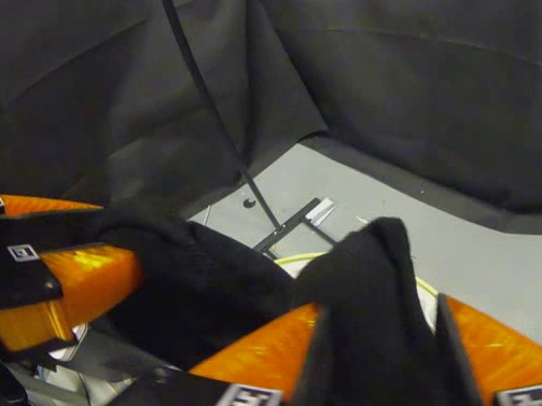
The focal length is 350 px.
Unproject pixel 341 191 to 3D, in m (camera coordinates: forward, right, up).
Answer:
(1.049, 0.216, 0.041)

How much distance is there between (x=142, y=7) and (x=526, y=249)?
1273 millimetres

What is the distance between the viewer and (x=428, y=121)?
32.93 inches

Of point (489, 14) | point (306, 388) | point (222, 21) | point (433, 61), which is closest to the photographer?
point (306, 388)

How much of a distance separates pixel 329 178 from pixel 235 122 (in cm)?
37.4

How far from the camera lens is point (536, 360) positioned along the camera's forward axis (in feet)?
0.243

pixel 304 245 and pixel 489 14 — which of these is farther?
pixel 304 245

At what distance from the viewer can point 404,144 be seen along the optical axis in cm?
95.6

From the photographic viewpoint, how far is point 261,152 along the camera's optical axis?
122.9cm

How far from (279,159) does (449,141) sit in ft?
1.902

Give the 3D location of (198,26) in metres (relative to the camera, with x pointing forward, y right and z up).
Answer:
(0.826, -0.237, 0.522)

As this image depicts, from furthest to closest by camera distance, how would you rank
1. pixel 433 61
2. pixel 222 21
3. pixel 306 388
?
pixel 222 21, pixel 433 61, pixel 306 388

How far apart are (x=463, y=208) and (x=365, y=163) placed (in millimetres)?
360

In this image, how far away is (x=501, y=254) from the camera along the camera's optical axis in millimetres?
772

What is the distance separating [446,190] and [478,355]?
0.982 m

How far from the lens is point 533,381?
65mm

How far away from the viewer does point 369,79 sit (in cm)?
85.1

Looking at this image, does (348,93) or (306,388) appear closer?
(306,388)

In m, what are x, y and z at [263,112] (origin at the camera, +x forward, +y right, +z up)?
(1.141, -0.035, 0.342)

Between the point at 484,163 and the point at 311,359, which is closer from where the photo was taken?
the point at 311,359

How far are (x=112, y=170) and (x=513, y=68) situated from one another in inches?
43.48

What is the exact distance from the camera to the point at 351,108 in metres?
0.968

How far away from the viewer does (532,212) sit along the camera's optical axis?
80.7 cm
